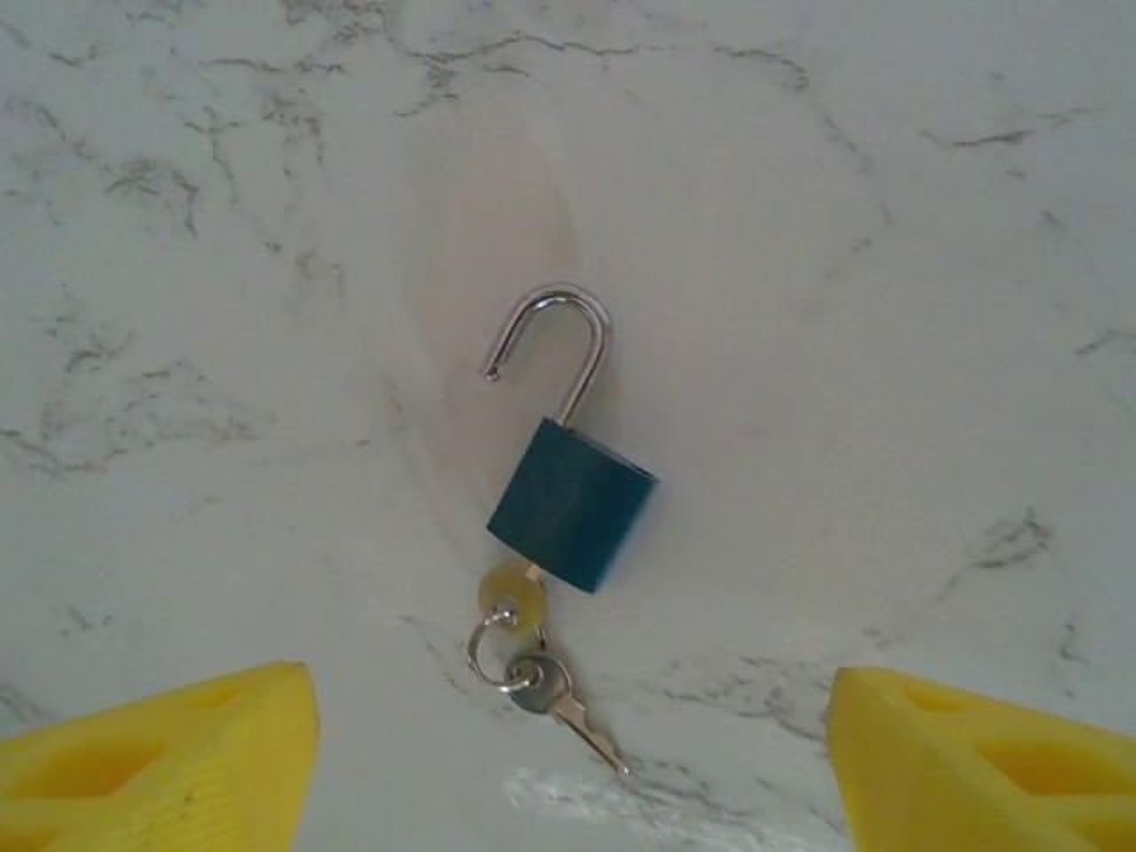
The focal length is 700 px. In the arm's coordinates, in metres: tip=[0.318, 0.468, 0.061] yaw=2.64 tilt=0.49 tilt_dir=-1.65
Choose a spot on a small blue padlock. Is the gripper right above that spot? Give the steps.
Small blue padlock: at (574, 497)
Going straight down, the gripper lands at: (622, 620)
Offset right in the picture: about -0.008 m
Offset up in the picture: about 0.024 m
Picture right, in the arm's axes = (cos(yaw), sin(yaw)) = (cos(2.64), sin(2.64)) = (-0.877, 0.481)
Picture up, in the arm's axes = (-sin(yaw), cos(yaw)) = (-0.481, -0.877)
Move = offset right * picture right + offset up * picture up = -0.008 * (-0.877, 0.481) + 0.024 * (-0.481, -0.877) = (-0.005, -0.025) m
Target = tip + move = (0.318, 0.468) + (-0.005, -0.025) = (0.313, 0.443) m
Length of the move = sqrt((-0.005)^2 + (-0.025)^2) = 0.025 m
Lined up (within 0.02 m)? 0.025 >= 0.02, so no
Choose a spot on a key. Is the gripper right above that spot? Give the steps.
Key: at (551, 696)
Going straight down, the gripper lands at: (622, 620)
Offset right in the picture: about -0.014 m
Offset up in the picture: about -0.016 m
Picture right, in the arm's axes = (cos(yaw), sin(yaw)) = (cos(2.64), sin(2.64)) = (-0.877, 0.481)
Picture up, in the arm's axes = (-sin(yaw), cos(yaw)) = (-0.481, -0.877)
Move = offset right * picture right + offset up * picture up = -0.014 * (-0.877, 0.481) + (-0.016) * (-0.481, -0.877) = (0.020, 0.007) m
Target = tip + move = (0.318, 0.468) + (0.020, 0.007) = (0.338, 0.475) m
Length of the move = sqrt(0.020^2 + 0.007^2) = 0.021 m
Lined up (within 0.02 m)? 0.021 >= 0.02, so no
